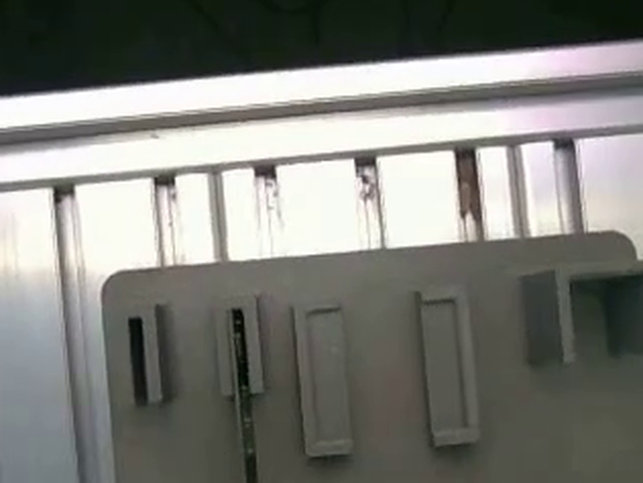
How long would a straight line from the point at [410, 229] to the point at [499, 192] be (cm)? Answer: 3.9
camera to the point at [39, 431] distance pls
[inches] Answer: 12.0
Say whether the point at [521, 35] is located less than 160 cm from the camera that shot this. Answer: Yes
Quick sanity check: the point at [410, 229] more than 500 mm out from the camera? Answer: No
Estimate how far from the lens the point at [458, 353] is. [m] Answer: 0.300
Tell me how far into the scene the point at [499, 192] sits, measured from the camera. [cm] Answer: 32.6
